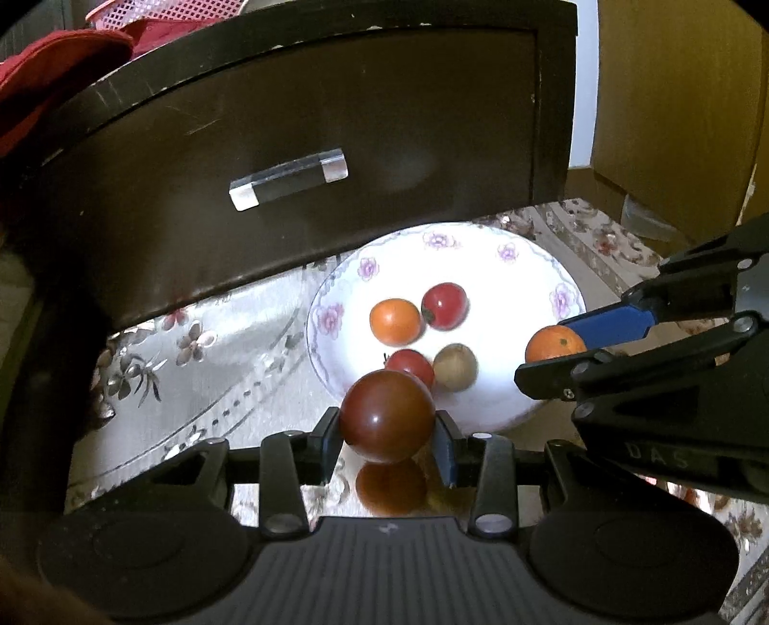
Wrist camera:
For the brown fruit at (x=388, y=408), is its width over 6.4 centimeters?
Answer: no
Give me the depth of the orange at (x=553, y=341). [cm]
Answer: 14.7 centimeters
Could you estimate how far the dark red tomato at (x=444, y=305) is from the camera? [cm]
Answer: 22.8 centimeters
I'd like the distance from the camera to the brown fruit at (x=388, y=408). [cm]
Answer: 12.9 centimeters
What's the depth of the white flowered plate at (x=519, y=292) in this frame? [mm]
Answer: 248 millimeters
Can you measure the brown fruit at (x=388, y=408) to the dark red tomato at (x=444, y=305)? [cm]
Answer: 11.5 centimeters
